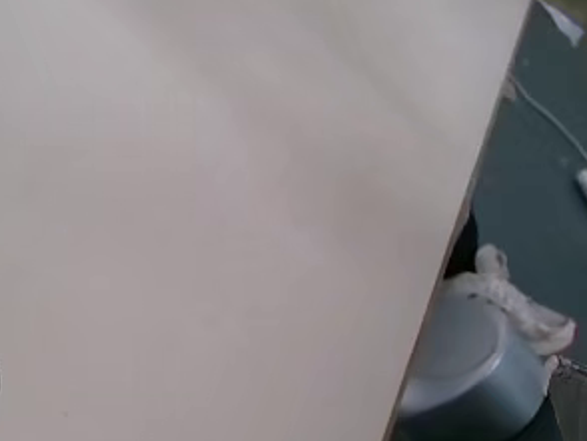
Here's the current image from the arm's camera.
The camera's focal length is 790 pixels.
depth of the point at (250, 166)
approximately 232 millimeters
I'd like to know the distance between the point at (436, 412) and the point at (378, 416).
approximately 183 millimeters
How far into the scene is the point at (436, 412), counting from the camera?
approximately 386 millimeters
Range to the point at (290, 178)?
approximately 240 millimeters
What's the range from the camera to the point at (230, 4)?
approximately 266 millimeters
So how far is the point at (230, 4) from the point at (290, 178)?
approximately 66 millimeters
